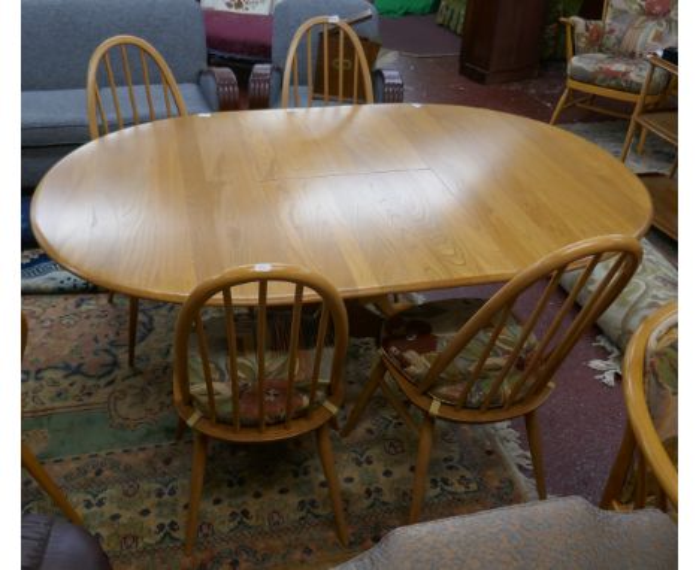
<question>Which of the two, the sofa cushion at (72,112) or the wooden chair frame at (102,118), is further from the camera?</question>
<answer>the sofa cushion</answer>
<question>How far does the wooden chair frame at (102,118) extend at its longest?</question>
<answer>0.94 m</answer>
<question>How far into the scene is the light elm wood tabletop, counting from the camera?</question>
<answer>2.32 m</answer>
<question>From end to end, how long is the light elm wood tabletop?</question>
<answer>1.47 m</answer>
